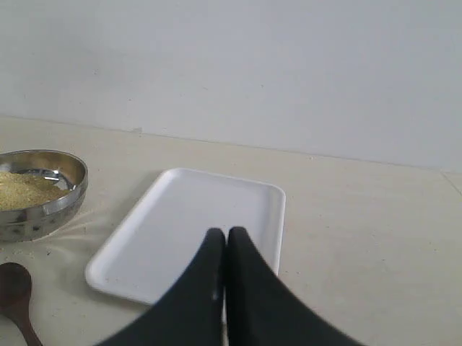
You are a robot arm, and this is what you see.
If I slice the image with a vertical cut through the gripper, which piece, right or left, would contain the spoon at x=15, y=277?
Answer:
Left
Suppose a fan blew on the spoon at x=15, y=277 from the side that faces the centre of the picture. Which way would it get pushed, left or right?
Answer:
Left
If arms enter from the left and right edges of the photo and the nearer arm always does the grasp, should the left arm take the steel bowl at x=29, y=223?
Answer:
Yes
